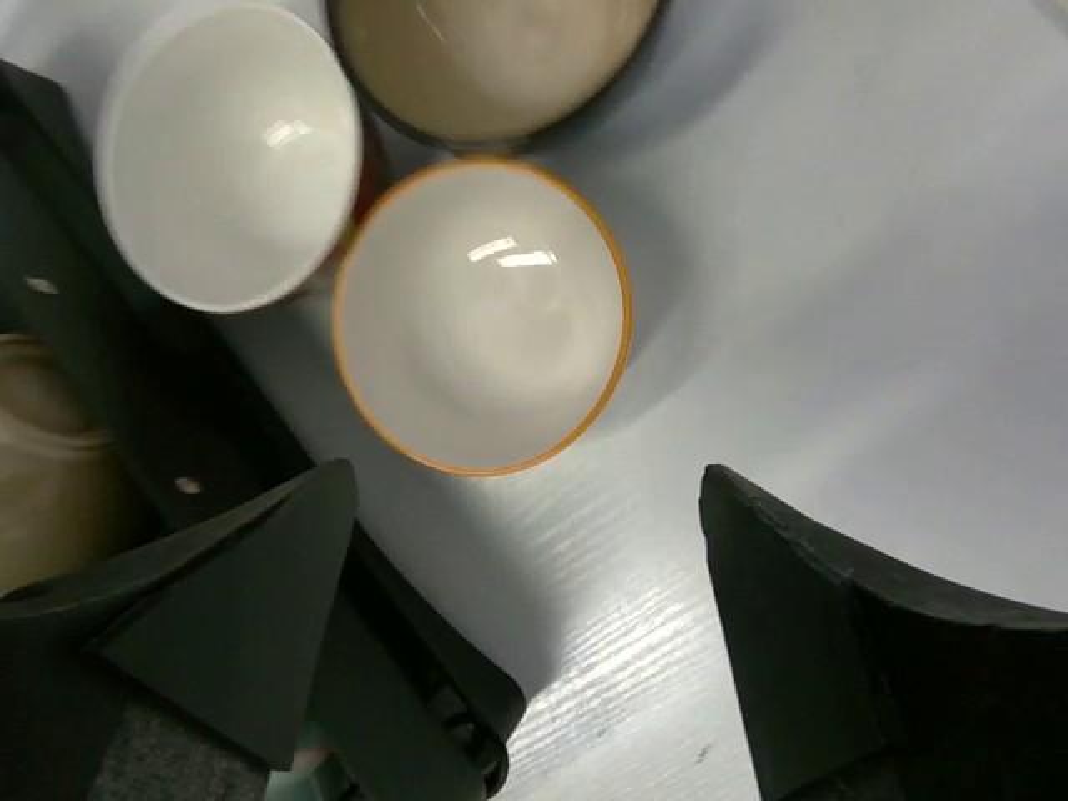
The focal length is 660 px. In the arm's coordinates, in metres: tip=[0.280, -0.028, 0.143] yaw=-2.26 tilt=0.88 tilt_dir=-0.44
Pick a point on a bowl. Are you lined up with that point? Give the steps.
Bowl: at (484, 291)
Going straight down, the gripper lands at: (626, 433)
Error right in the image ≈ -0.062 m
Error up in the image ≈ 0.061 m
Image right, in the arm's axes = (cos(yaw), sin(yaw)) = (cos(-2.26), sin(-2.26)) = (-0.636, -0.772)
Image up, in the arm's axes = (-sin(yaw), cos(yaw)) = (0.772, -0.636)
Move = error right × image right + error up × image up = -0.062 × (-0.636, -0.772) + 0.061 × (0.772, -0.636) = (0.087, 0.009) m
New position = tip + move = (0.280, -0.028) + (0.087, 0.009) = (0.367, -0.019) m
Length of the move = √(0.087² + 0.009²) = 0.087 m
Lined up (within 0.02 m)? 0.087 ≥ 0.02, so no
